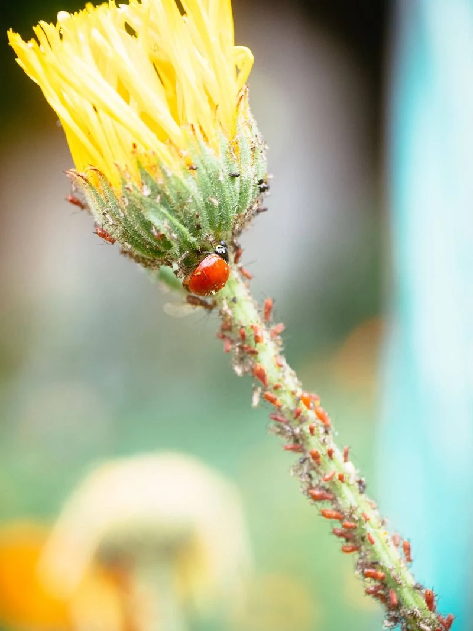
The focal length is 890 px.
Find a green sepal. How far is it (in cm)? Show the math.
Position in the image: (182, 197)
Opposite edges: (106, 232), (263, 161)
Size in pixels = √((263 - 106)² + (232 - 161)²) = 172 px
Actual size ≈ 1.7 cm
Depth = focal length × actual size / size in pixels = 890 × 1.7 / 172 = 8.8 cm
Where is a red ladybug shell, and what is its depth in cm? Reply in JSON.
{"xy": [208, 275], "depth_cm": 8.8}
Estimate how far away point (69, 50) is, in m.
0.086
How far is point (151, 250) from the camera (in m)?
0.089
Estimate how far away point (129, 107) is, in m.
0.087
